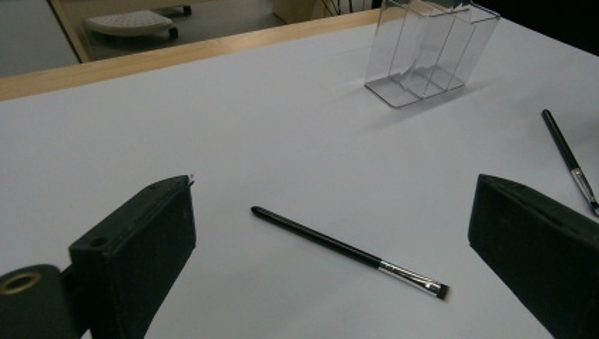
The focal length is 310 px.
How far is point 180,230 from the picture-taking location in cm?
8.6

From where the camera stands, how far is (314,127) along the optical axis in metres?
0.31

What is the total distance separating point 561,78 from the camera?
0.42 metres

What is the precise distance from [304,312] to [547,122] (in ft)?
1.12

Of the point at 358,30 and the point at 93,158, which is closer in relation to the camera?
the point at 93,158

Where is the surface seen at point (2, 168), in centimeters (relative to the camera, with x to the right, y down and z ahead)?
(-24.7, 0.0, 25.3)

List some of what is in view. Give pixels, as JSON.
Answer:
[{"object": "clear plastic organizer", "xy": [427, 52]}]

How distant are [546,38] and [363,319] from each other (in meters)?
0.59

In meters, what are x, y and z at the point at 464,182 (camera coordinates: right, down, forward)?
(0.146, 0.012, 0.272)

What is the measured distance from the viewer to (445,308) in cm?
19.5

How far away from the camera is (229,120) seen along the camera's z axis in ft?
1.03

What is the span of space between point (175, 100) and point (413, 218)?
266 millimetres

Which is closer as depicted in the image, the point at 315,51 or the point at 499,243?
the point at 499,243

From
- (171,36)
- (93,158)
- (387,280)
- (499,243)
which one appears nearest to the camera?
(499,243)

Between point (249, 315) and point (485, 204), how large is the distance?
151mm

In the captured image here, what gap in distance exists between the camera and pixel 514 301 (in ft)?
0.66

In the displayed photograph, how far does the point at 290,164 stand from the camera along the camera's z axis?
0.28 metres

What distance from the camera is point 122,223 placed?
0.219ft
